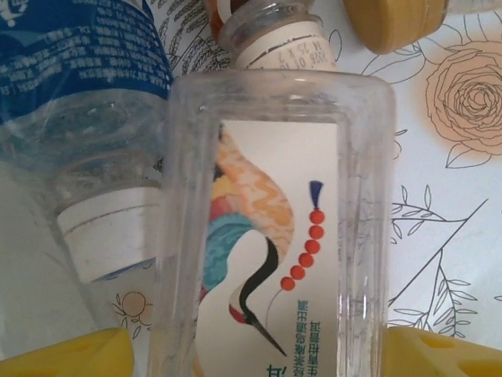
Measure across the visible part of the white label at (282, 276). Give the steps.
Real span ≈ 2.8 cm
Endpoints: (203, 275), (337, 278)
Span in pixels = sqrt((337 - 203)^2 + (278 - 275)^2) = 134 px
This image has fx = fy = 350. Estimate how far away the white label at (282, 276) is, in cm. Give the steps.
Distance from the camera = focal length * real span / span in pixels = 350 * 2.8 / 134 = 7.3 cm
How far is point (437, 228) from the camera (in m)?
0.126
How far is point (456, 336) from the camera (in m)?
0.123
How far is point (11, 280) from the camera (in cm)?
14.7
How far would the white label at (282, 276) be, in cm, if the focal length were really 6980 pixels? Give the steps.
Distance from the camera = focal length * real span / span in pixels = 6980 * 2.8 / 134 = 145.9 cm
